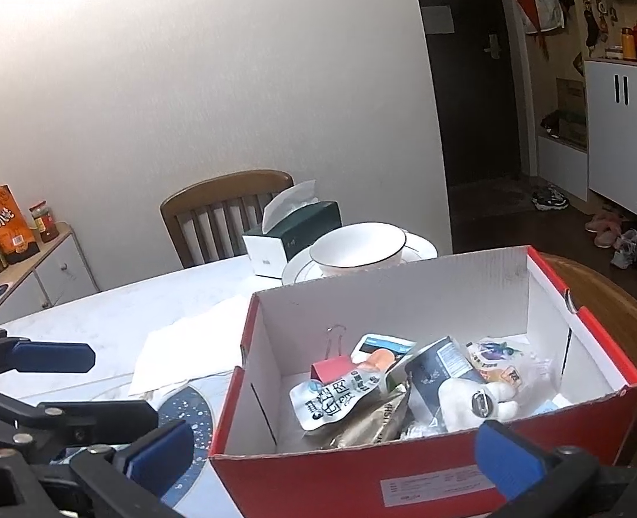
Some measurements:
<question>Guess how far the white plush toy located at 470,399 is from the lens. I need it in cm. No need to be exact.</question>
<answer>28cm</answer>
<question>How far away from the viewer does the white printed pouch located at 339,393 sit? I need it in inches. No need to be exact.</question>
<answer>13in</answer>
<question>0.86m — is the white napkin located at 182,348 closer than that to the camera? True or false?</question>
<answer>True</answer>
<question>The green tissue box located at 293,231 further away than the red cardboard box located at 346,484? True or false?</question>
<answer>True</answer>
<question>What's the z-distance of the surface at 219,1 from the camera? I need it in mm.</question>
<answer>1161mm</answer>
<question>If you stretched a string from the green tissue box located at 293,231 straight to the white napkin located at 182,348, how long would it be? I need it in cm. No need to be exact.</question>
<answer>24cm</answer>
